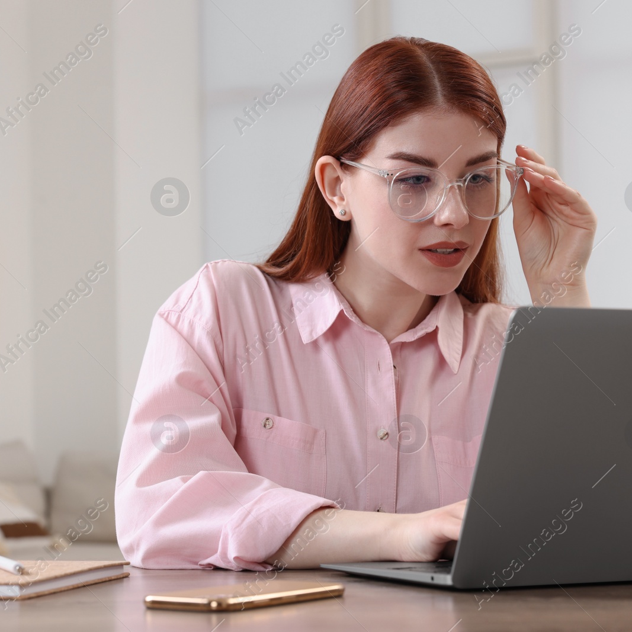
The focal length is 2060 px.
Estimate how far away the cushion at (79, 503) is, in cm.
535.4
